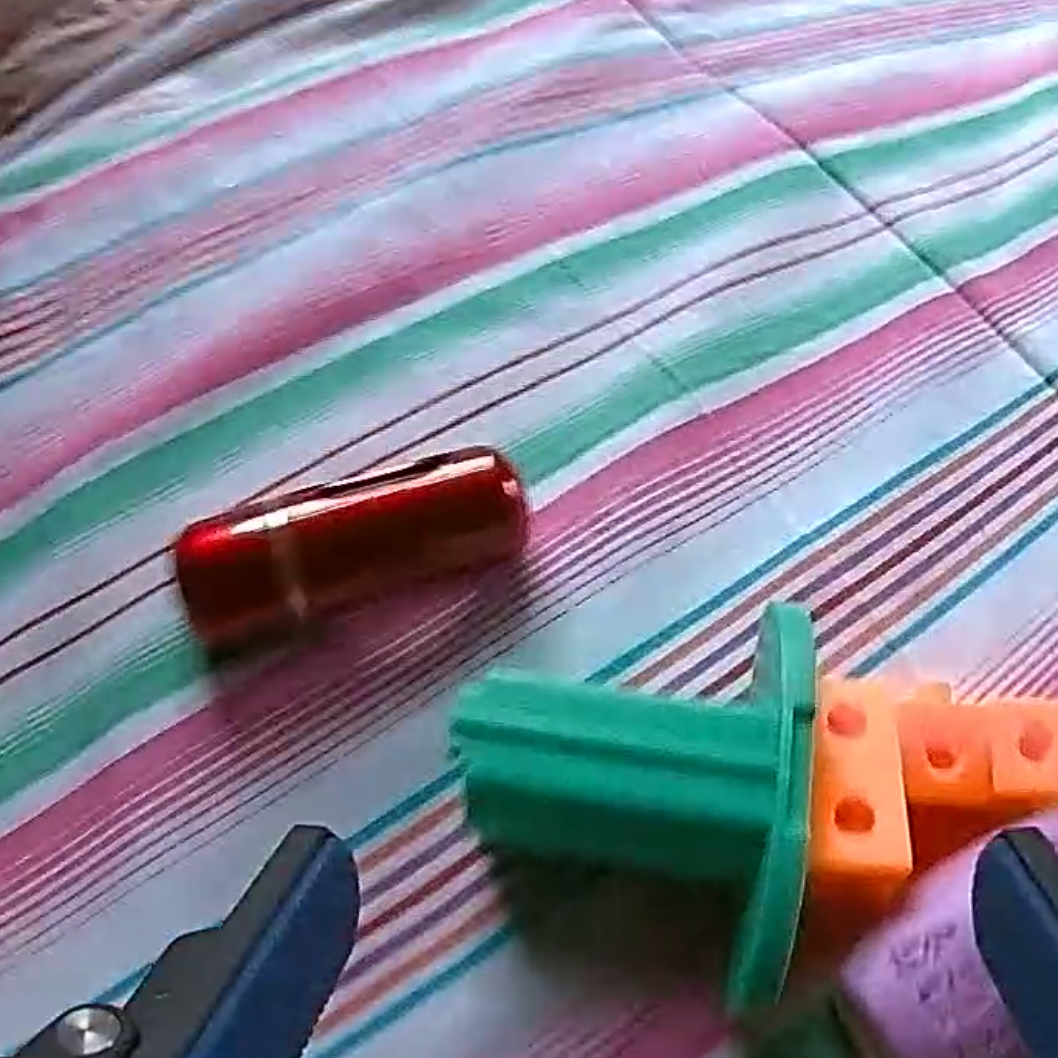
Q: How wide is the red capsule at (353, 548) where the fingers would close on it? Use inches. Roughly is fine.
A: 1 inch
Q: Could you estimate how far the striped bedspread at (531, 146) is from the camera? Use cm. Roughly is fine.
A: 26 centimeters
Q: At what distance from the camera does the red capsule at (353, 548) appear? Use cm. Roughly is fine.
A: 17 centimeters
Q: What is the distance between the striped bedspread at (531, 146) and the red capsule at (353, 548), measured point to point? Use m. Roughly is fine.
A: 0.15 meters
